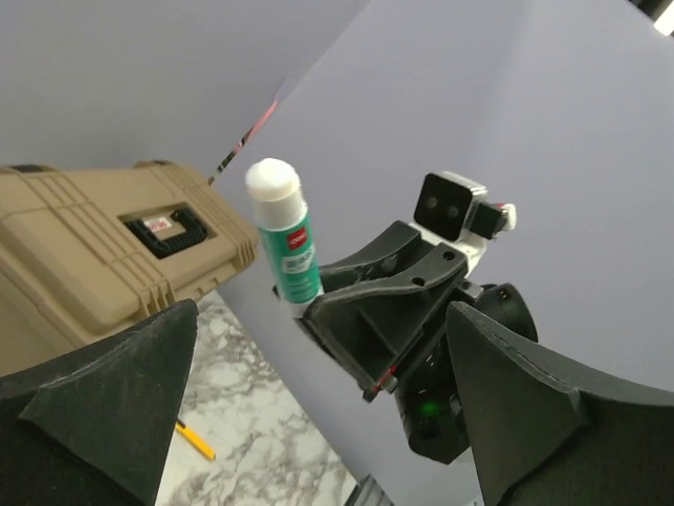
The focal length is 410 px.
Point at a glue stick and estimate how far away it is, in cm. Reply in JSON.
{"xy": [272, 179], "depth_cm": 13.9}
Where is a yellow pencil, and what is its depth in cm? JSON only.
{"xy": [200, 442], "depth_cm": 64.6}
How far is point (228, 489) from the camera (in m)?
0.631
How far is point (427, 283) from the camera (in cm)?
24.1
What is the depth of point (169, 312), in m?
0.129
